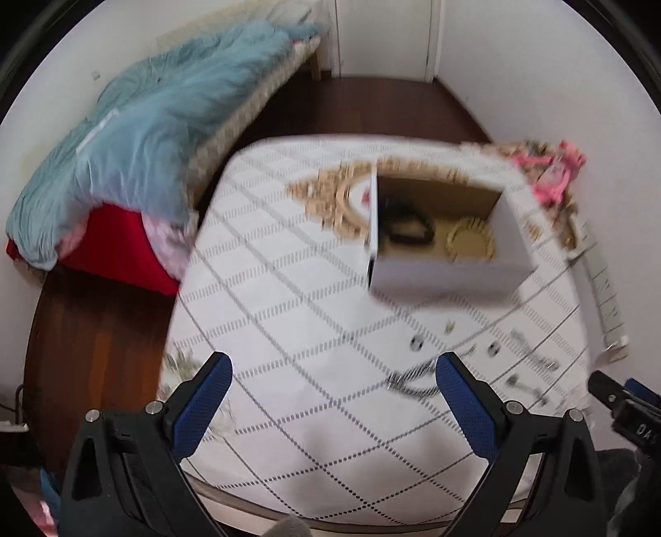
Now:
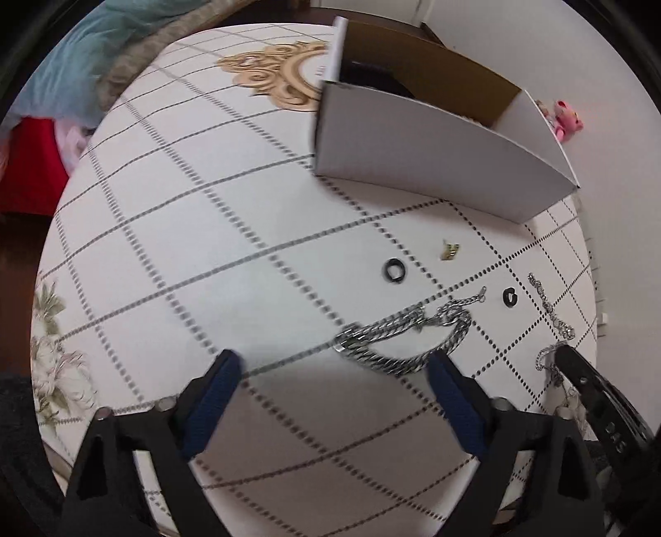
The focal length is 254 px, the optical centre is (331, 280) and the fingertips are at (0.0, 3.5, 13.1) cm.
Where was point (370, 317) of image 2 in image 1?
[403, 368]
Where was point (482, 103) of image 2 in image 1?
[476, 206]
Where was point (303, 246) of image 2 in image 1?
[365, 332]
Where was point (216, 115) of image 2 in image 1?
[299, 242]
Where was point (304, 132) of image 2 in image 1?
[360, 258]
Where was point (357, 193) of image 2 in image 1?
[395, 296]
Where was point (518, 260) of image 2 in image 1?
[502, 323]
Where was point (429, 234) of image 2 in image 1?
[438, 317]
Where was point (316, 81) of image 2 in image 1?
[362, 209]
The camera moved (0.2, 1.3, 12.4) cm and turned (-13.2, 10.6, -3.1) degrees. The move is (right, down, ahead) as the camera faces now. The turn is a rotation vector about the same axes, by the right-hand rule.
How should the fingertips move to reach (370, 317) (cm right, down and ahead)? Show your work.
Match in image 1: (403, 368)
Lens distortion: too large to triangulate
Depth ≈ 13.5 cm
Right of the camera = (x − centre x) × depth ÷ focal length = (370 − 331) × 13.5 ÷ 254 = 2.1 cm
Down from the camera = (y − centre y) × depth ÷ focal length = (317 − 280) × 13.5 ÷ 254 = 2.0 cm
From the fingertips = (right, down, depth) − fingertips = (2.1, 2.0, 13.5) − (0.0, 3.5, 13.1) = (2.1, -1.5, 0.4) cm
Is that point where the fingertips would close? maybe
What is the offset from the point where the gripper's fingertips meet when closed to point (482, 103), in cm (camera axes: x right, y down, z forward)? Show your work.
Match in image 1: (476, 206)
Lens distortion: too large to triangulate
Depth ≈ 16.9 cm
Right of the camera ≈ 14.6 cm
Down from the camera ≈ -17.2 cm
From the fingertips = (right, down, depth) − fingertips = (14.6, -17.2, 16.9) − (0.0, 3.5, 13.1) = (14.6, -20.7, 3.8) cm
Is that point where the fingertips would close? no
